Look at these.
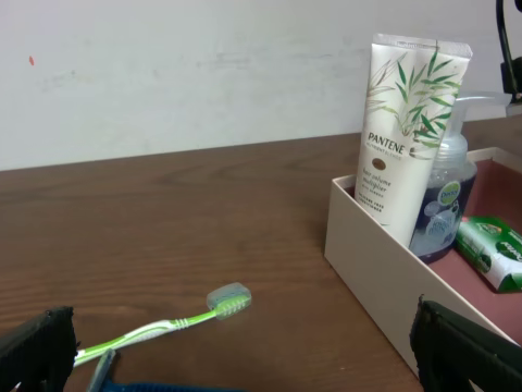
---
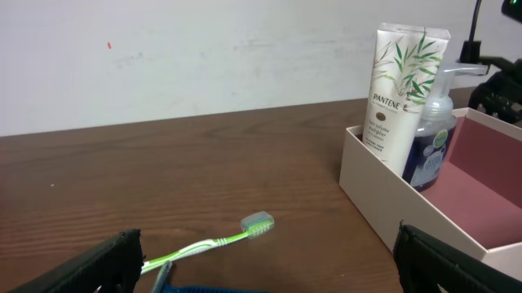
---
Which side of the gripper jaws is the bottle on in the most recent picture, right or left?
right
